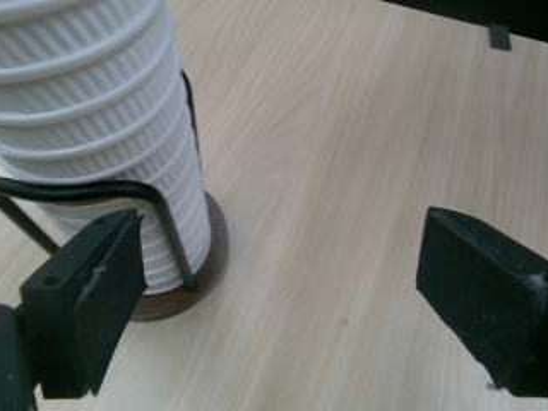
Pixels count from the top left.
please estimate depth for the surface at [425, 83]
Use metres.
0.379 m
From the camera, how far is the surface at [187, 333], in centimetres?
22.8 cm
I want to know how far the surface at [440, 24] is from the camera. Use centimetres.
43.9 cm
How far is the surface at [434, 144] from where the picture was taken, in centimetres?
33.5 cm
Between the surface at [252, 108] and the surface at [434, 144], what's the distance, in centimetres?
16.3 cm
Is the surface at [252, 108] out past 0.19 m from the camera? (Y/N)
Y
